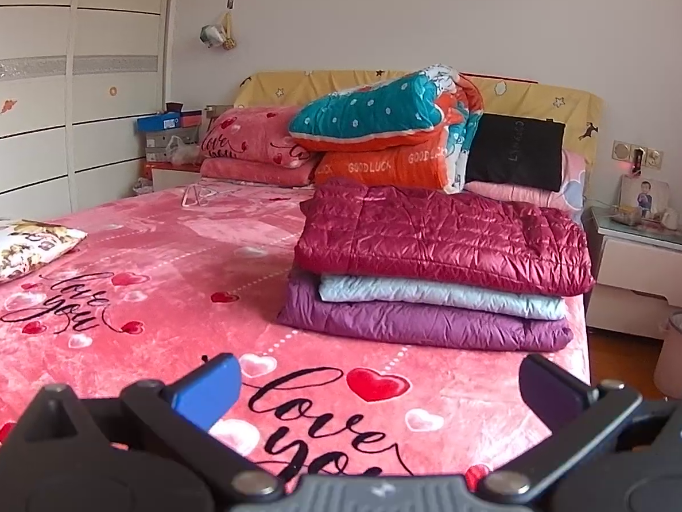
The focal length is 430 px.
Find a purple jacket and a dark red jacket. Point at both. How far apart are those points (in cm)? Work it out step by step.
Purple jacket: pixel (425, 323), depth: about 66.0 cm
Dark red jacket: pixel (442, 234), depth: about 66.0 cm
Offset across the image: about 13.9 cm
Depth offset = 66.0 - 66.0 = 0.0 cm
Distance = sqrt(offset across the image^2 + depth offset^2) = sqrt(13.9^2 + 0.0^2) = 13.9 cm
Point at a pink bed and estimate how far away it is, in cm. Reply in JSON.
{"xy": [115, 291], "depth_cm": 75.0}
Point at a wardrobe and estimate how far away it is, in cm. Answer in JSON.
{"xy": [58, 56], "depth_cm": 169.6}
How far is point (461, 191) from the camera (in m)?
1.491
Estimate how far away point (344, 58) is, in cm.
202.5
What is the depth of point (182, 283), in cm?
81.7
